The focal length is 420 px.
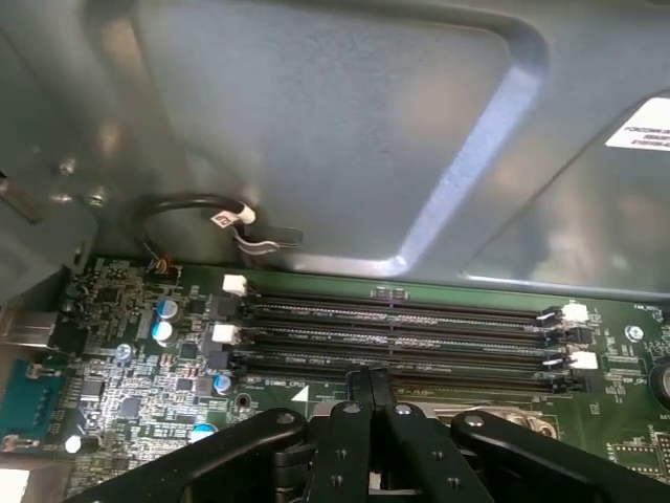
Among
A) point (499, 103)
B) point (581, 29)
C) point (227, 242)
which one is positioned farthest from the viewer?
point (227, 242)

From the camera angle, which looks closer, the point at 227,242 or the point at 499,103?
the point at 499,103

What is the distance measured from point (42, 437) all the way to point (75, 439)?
0.02 m

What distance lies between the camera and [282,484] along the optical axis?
0.10 metres

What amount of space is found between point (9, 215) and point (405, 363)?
146 mm

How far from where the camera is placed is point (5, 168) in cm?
10.0

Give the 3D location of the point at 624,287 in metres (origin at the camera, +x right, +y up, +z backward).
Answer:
(0.134, -0.015, -0.191)

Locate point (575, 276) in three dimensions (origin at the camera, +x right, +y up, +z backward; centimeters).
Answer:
(10.5, -0.9, -18.1)

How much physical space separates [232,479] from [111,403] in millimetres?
96

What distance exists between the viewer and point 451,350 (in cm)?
18.1

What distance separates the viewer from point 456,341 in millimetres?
183

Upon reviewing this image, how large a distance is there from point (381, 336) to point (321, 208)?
0.219ft

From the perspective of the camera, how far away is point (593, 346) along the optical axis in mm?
190

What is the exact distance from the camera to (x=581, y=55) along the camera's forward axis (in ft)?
0.26

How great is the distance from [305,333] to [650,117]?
0.14m

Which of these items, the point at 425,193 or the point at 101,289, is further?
the point at 101,289

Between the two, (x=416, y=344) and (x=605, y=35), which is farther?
(x=416, y=344)

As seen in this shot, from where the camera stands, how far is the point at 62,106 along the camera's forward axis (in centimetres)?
9.8

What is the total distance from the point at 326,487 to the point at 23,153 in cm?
10.8

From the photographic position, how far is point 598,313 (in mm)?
196

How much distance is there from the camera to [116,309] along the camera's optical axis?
173 mm

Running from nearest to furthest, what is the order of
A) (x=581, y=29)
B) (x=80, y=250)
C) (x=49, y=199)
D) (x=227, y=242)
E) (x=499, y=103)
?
(x=581, y=29) → (x=499, y=103) → (x=49, y=199) → (x=80, y=250) → (x=227, y=242)

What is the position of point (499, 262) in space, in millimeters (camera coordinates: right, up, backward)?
(68, -3, -172)
